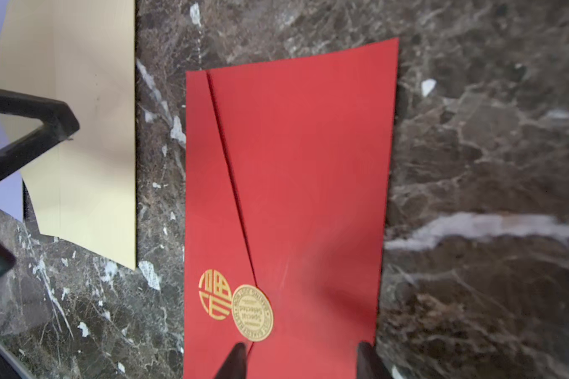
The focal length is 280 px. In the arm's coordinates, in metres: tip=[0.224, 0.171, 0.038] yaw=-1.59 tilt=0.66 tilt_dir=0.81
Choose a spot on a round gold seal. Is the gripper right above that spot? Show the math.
Round gold seal: pixel (253, 316)
Spot straight below the gripper: (334, 325)
Gap right in the picture: about -0.043 m
Gap up in the picture: about -0.006 m (measured in the arm's xy plane; from this camera angle, the point appears above the landing spot)
Picture right, in the arm's axes = (cos(yaw), sin(yaw)) = (cos(-1.59), sin(-1.59)) = (-0.019, -1.000)
Picture up, in the arm's axes = (-sin(yaw), cos(yaw)) = (1.000, -0.019)
Move = gap right * picture right + gap up * picture up = -0.043 * (-0.019, -1.000) + (-0.006) * (1.000, -0.019) = (-0.005, 0.043) m
Target = tip + move = (0.224, 0.171) + (-0.005, 0.043) = (0.219, 0.214) m
Distance to move = sqrt((-0.005)^2 + 0.043^2) = 0.043 m
Lined up (within 0.02 m)? 0.043 >= 0.02, so no
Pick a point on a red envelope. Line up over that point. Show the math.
Red envelope: pixel (289, 123)
Spot straight below the gripper: (334, 325)
Gap right in the picture: about -0.020 m
Gap up in the picture: about 0.081 m
Picture right, in the arm's axes = (cos(yaw), sin(yaw)) = (cos(-1.59), sin(-1.59)) = (-0.019, -1.000)
Picture up, in the arm's axes = (-sin(yaw), cos(yaw)) = (1.000, -0.019)
Move = gap right * picture right + gap up * picture up = -0.020 * (-0.019, -1.000) + 0.081 * (1.000, -0.019) = (0.081, 0.018) m
Target = tip + move = (0.224, 0.171) + (0.081, 0.018) = (0.305, 0.189) m
Distance to move = sqrt(0.081^2 + 0.018^2) = 0.083 m
Lined up to begin with (within 0.02 m)? 0.083 >= 0.02, so no
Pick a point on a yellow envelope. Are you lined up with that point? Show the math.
Yellow envelope: pixel (65, 49)
Spot straight below the gripper: (334, 325)
Gap right in the picture: about -0.216 m
Gap up in the picture: about 0.150 m
Picture right, in the arm's axes = (cos(yaw), sin(yaw)) = (cos(-1.59), sin(-1.59)) = (-0.019, -1.000)
Picture up, in the arm's axes = (-sin(yaw), cos(yaw)) = (1.000, -0.019)
Move = gap right * picture right + gap up * picture up = -0.216 * (-0.019, -1.000) + 0.150 * (1.000, -0.019) = (0.154, 0.213) m
Target = tip + move = (0.224, 0.171) + (0.154, 0.213) = (0.378, 0.384) m
Distance to move = sqrt(0.154^2 + 0.213^2) = 0.263 m
Lined up (within 0.02 m)? 0.263 >= 0.02, so no
